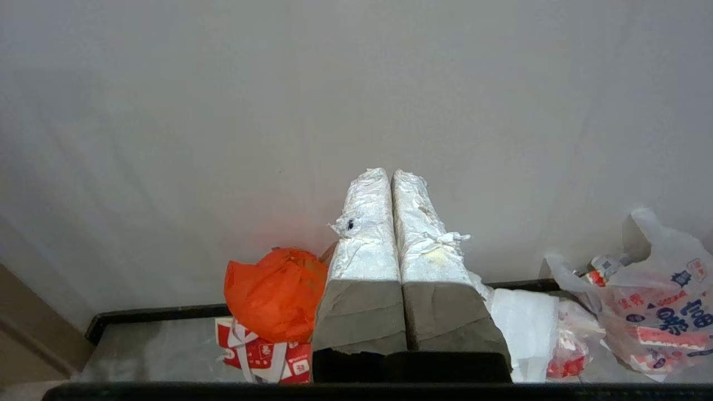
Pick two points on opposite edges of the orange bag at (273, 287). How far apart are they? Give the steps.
Real span ≈ 18.6 cm
Edge pixels: (262, 337), (282, 248)
Span in the image = √((282 − 262)² + (337 − 248)²) = 91 px
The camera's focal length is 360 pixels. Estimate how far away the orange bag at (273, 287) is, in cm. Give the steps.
Depth = focal length × real span / span in the image = 360 × 18.6 / 91 = 73.6 cm
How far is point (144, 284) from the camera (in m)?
0.910
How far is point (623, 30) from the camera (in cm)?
54.3
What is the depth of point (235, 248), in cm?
83.3
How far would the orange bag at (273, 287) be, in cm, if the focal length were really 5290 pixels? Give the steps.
Depth = focal length × real span / span in the image = 5290 × 18.6 / 91 = 1081.3 cm
